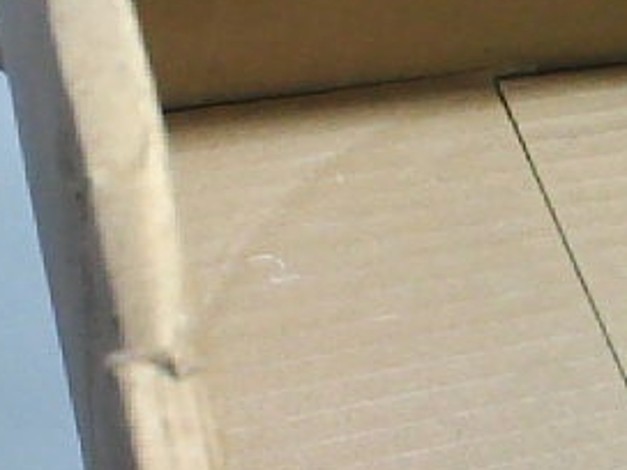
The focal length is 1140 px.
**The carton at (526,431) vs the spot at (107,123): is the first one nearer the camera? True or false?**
False

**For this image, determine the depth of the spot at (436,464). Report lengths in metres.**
Roughly 0.31 metres

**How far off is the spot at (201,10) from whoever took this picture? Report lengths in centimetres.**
Roughly 31 centimetres

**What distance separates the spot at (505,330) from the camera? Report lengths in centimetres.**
Roughly 34 centimetres

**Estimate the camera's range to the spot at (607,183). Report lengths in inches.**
Roughly 15 inches

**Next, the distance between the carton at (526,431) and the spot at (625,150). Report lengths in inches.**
Roughly 4 inches

